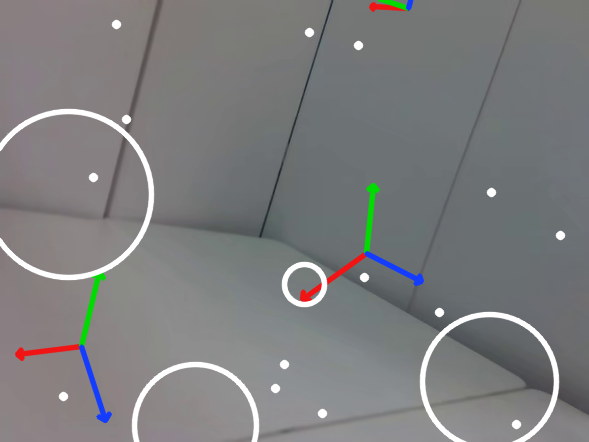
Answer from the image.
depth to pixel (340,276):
1.036 metres
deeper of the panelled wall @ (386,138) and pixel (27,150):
the panelled wall @ (386,138)
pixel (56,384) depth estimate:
0.422 metres
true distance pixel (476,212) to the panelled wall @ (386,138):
0.217 metres
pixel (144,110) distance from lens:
0.899 metres
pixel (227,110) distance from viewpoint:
1.002 metres
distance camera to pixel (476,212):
0.892 metres
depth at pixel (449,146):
0.931 metres
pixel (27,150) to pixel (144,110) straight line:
0.186 metres
